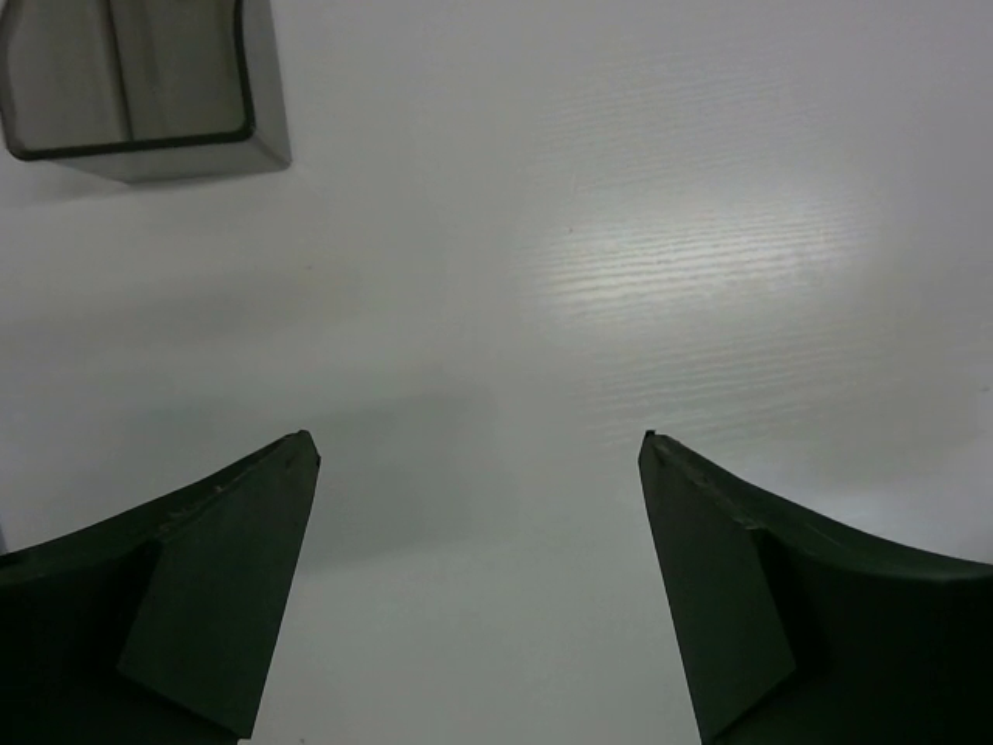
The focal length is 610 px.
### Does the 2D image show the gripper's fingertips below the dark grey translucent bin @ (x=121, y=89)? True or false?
True.

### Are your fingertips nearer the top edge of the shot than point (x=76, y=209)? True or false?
False.

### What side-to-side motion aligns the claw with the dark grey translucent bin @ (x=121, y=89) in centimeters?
15.1cm to the left.

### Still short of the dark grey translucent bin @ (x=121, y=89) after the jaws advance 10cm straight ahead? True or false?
True.

